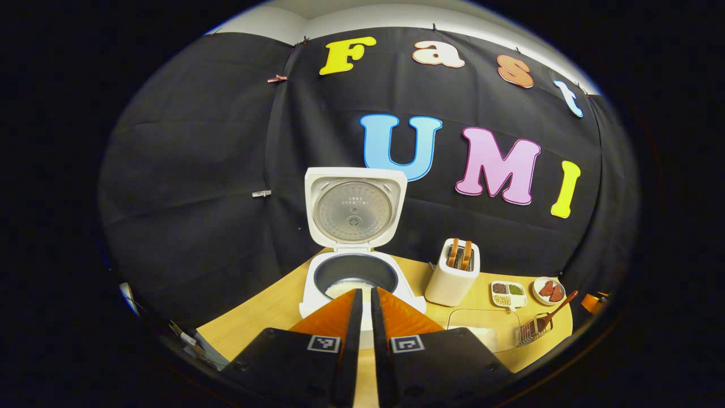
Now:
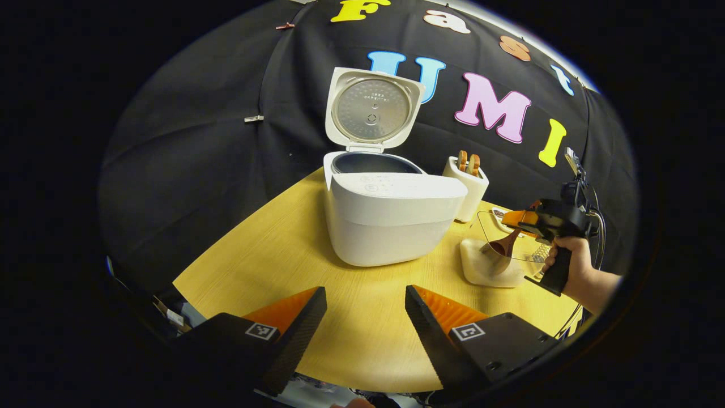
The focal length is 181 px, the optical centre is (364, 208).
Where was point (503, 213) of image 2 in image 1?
[504, 286]
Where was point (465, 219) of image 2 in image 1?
[453, 304]
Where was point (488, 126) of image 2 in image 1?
[493, 192]
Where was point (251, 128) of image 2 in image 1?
[260, 202]
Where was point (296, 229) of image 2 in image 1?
[291, 317]
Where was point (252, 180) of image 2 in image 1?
[265, 249]
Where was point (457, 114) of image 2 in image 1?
[458, 185]
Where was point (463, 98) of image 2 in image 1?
[464, 164]
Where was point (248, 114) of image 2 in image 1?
[256, 188]
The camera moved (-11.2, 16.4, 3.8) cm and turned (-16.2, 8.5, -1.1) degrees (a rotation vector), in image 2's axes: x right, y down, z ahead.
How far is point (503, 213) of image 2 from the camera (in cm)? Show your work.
Same point in image 1: (504, 286)
Lens distortion: too large to triangulate
Estimated depth: about 56.5 cm
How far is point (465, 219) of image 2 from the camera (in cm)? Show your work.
Same point in image 1: (453, 304)
Lens distortion: too large to triangulate
Estimated depth: about 49.3 cm
